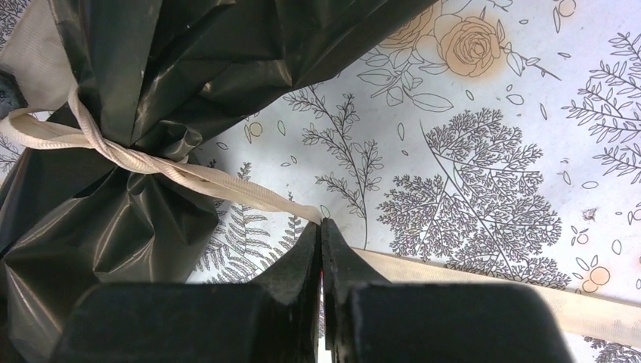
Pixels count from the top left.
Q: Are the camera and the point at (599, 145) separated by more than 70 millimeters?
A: Yes
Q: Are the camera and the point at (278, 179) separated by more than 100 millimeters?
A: Yes
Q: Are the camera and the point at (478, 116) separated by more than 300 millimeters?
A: No
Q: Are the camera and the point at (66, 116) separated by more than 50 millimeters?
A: Yes
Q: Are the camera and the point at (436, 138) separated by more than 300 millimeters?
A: No
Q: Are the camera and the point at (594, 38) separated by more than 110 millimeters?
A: Yes
